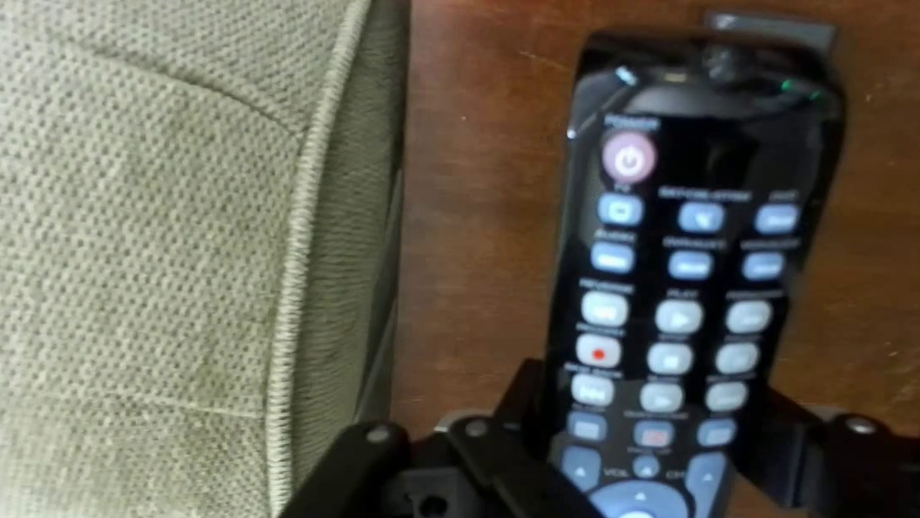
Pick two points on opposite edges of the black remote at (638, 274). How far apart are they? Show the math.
Actual size ≈ 4.6 cm
Endpoints: (557, 263), (789, 296)
Size in pixels = √((789 - 557)² + (296 - 263)²) = 234 px
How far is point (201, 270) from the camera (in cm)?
19.5
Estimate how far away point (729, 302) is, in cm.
11.9
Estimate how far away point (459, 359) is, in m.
0.34
